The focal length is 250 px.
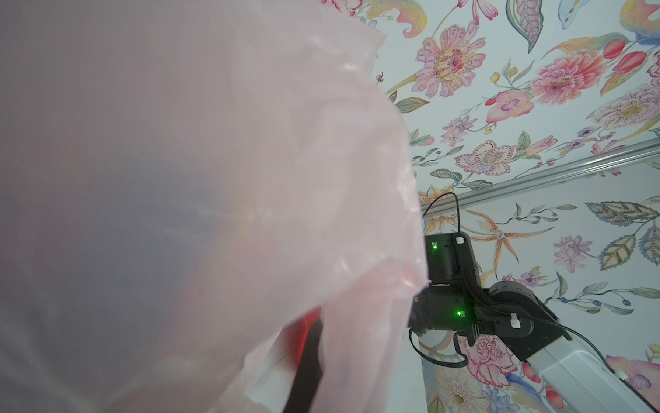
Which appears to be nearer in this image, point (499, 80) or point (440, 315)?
point (440, 315)

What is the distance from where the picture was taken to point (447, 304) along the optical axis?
1.066 ft

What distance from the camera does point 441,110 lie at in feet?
1.990

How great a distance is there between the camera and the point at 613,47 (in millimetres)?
474

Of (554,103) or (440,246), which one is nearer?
(440,246)

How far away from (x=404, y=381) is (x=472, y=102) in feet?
2.097

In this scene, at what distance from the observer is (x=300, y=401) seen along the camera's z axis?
0.206ft

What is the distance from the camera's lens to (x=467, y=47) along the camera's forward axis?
0.482 metres

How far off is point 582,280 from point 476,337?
575 millimetres

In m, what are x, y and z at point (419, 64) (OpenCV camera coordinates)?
(0.186, -0.279, 0.512)

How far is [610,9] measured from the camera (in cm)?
42.4

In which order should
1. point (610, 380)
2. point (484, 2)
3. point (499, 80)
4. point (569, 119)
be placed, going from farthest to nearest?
point (569, 119) > point (499, 80) > point (484, 2) > point (610, 380)

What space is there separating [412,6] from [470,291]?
0.440 m

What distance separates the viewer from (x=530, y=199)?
0.780 meters

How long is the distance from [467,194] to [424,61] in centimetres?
51.8

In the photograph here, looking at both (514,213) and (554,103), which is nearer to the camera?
(554,103)

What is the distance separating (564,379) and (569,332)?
0.146ft

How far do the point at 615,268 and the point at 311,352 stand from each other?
0.895 metres

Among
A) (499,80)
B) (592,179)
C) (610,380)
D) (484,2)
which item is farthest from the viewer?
(592,179)

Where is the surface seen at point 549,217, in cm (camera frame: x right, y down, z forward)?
(63.8, 2.8, 73.6)

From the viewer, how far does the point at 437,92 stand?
56.8 centimetres

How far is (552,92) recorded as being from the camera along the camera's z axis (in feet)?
1.826

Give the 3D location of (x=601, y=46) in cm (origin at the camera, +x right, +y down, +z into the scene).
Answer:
(51.8, -28.7, 47.3)
